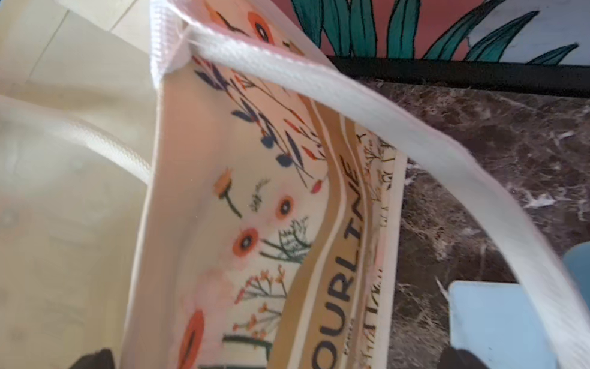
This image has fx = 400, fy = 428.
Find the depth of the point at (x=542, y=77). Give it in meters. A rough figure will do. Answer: around 0.37 meters
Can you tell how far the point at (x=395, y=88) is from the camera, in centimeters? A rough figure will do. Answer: around 42 centimeters
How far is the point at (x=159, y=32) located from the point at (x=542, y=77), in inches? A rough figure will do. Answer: around 14 inches
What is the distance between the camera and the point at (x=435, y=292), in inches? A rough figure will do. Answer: around 14 inches
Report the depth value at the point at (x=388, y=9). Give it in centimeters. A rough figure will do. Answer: around 39 centimeters
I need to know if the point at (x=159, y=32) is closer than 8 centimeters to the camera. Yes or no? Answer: no
